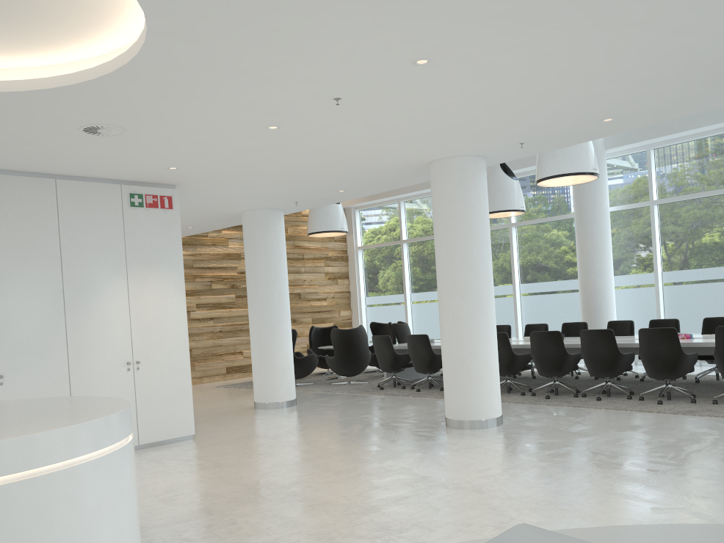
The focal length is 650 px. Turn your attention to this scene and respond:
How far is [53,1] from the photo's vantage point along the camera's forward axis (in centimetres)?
386

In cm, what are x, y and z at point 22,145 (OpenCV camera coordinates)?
(-304, -112, 594)

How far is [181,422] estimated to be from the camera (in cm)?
773

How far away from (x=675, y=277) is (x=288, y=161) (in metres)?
8.80

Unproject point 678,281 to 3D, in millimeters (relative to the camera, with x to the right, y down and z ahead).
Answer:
(6108, 194, 12527)

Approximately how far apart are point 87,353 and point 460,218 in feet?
14.4

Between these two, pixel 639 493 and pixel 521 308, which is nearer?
pixel 639 493

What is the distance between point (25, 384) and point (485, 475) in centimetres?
471

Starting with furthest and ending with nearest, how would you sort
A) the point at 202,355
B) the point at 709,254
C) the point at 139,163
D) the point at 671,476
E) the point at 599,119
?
the point at 202,355 → the point at 709,254 → the point at 139,163 → the point at 599,119 → the point at 671,476

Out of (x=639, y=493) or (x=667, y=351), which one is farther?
(x=667, y=351)

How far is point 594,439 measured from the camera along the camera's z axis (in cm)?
635

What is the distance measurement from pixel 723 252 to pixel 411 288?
7430mm

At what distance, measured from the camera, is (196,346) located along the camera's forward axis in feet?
48.4

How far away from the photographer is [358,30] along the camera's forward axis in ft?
13.1

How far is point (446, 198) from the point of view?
7.47 m

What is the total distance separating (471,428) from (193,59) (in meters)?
4.91

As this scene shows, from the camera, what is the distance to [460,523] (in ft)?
13.5

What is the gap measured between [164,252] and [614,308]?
29.4 ft

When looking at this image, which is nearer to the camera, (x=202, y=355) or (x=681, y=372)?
(x=681, y=372)

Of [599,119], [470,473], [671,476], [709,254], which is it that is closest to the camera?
[671,476]

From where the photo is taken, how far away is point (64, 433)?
2.88 meters

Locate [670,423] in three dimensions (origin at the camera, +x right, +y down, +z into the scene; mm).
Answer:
(3324, 1631, 6892)

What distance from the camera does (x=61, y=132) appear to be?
18.5ft
